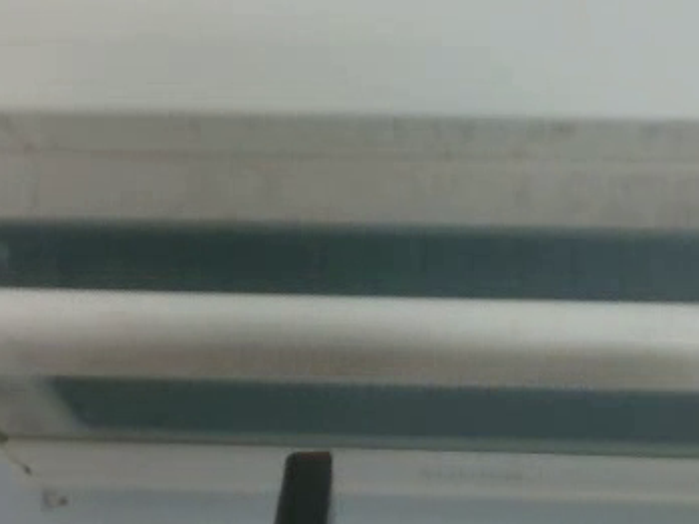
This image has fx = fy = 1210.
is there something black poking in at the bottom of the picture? yes, a black piece sticks up from the bottom edge.
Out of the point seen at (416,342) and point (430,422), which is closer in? the point seen at (416,342)
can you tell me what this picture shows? a blurry close-up of a pale surface with a light rounded bar running across it between dark bands, and a black tip at the bottom.
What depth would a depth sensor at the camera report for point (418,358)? about 11.6in
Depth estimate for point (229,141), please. about 12.1in
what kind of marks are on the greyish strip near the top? faint smudges and stains
